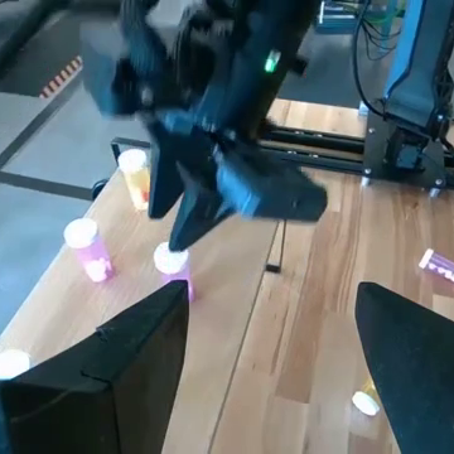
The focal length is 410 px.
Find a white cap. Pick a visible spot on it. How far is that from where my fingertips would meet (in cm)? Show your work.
Where the fingertips would meet: at (281, 301), depth ≈ 11.0 cm
White cap: at (169, 260), depth ≈ 31.0 cm
Ahead = object depth - fingertip depth = 31.0 - 11.0 = 20.0 cm
Right of the fingertips ≈ -6.6 cm
Down from the fingertips ≈ 0.4 cm
Distance = sqrt(ahead^2 + right^2 + down^2) = sqrt(20.0^2 + (-6.6)^2 + 0.4^2) = 21.1 cm
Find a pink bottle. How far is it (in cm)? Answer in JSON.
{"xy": [82, 238], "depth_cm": 33.0}
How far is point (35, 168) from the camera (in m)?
1.95
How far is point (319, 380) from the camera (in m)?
0.45
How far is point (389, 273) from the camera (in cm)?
54.0
